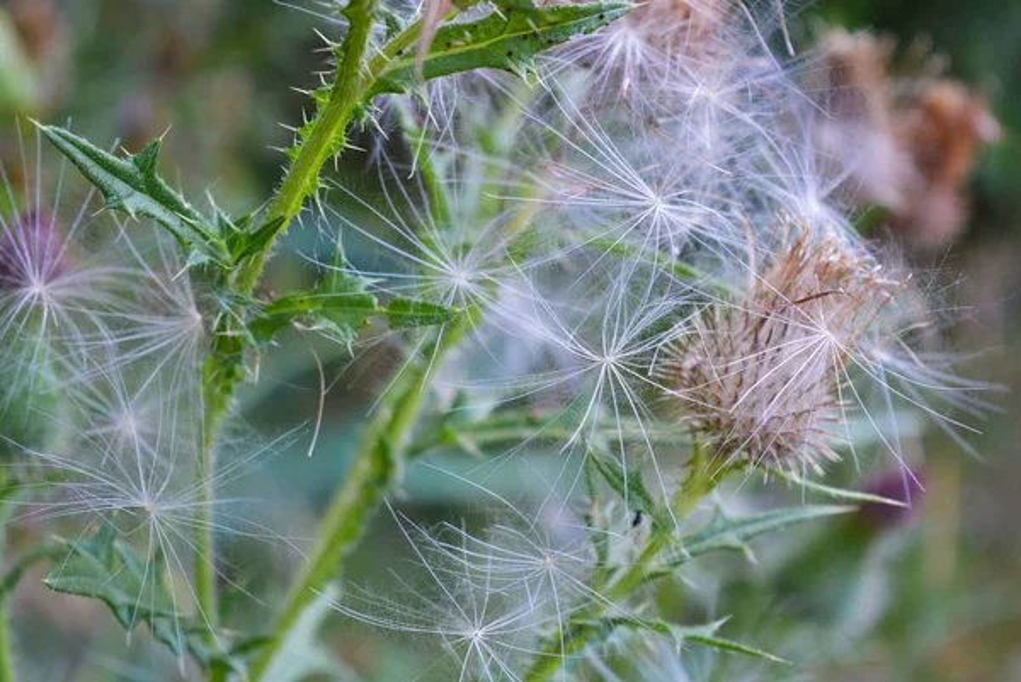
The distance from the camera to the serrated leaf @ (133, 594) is 8.4 in.
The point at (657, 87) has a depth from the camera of 9.4 in.
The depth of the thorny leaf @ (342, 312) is 7.9 in.
